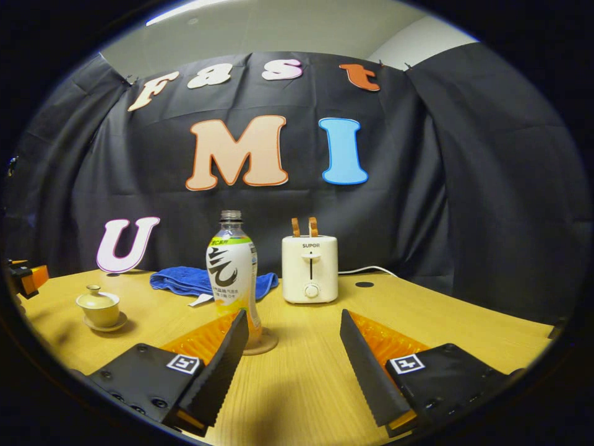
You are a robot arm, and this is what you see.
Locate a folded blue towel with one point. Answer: (x=185, y=279)
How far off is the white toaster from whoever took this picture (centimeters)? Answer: 43.2 centimeters.
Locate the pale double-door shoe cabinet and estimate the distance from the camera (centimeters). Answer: Pale double-door shoe cabinet not found.
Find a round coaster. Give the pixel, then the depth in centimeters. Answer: (x=266, y=344), 25.1 centimeters
